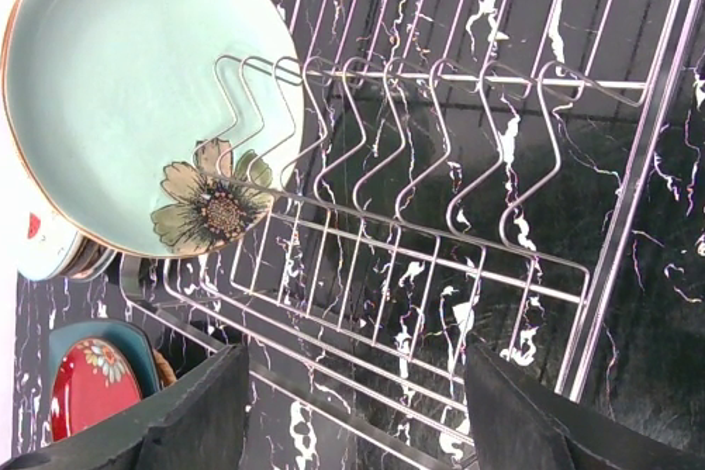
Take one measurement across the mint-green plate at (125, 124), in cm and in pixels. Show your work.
Real size ≈ 19.3 cm
Edge pixels: (3, 99), (303, 99)
Size in the image = 303 - 3 = 300 px
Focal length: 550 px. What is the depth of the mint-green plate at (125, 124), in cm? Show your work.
Distance = focal length × real size / size in the image = 550 × 19.3 / 300 = 35.4 cm
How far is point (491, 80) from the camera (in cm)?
33.9
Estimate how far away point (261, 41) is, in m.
0.379
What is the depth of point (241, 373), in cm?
13.7
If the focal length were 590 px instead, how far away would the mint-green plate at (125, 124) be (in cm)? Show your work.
Distance = focal length × real size / size in the image = 590 × 19.3 / 300 = 38.0 cm
